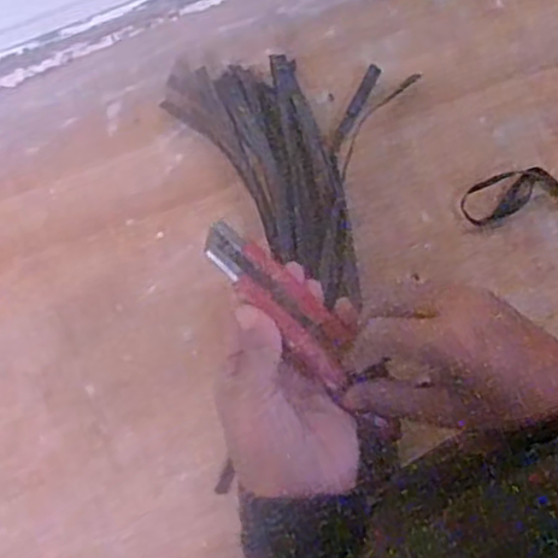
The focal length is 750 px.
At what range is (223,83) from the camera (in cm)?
62.8

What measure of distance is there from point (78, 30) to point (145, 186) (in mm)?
131

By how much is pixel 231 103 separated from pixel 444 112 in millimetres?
174

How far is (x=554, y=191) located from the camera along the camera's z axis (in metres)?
0.56

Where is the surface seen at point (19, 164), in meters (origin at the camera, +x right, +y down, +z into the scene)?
(-0.205, -0.097, 0.652)

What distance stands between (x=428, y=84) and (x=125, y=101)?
25.2cm

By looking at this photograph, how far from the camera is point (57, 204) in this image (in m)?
0.64

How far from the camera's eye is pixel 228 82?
0.63m

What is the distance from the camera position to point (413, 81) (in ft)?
1.97

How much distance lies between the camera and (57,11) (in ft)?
2.02

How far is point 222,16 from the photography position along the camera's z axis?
0.64 m

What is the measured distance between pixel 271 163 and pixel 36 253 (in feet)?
0.63

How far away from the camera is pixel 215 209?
0.60 m

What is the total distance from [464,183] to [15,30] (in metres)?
0.37

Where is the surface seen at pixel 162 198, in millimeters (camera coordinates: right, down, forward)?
(-89, -67, 618)

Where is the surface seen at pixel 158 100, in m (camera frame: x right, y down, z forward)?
(-0.097, -0.150, 0.638)

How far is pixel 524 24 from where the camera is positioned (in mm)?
592

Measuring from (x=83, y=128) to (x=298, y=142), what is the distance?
0.594ft
